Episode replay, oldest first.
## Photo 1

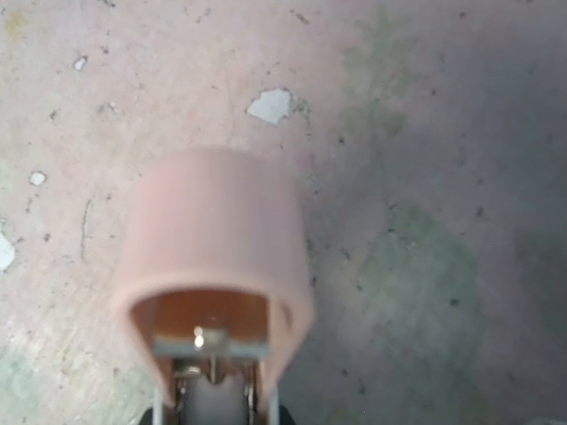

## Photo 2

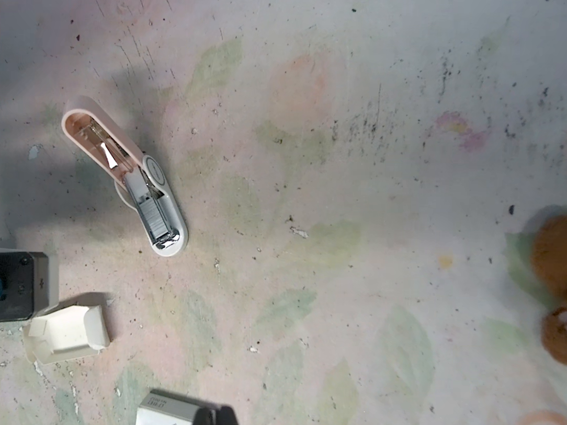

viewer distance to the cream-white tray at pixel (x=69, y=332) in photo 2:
25 cm.
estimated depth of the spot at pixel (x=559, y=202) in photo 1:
11 cm.
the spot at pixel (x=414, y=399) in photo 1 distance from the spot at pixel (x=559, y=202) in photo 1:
6 cm.
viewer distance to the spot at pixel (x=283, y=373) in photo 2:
23 cm.
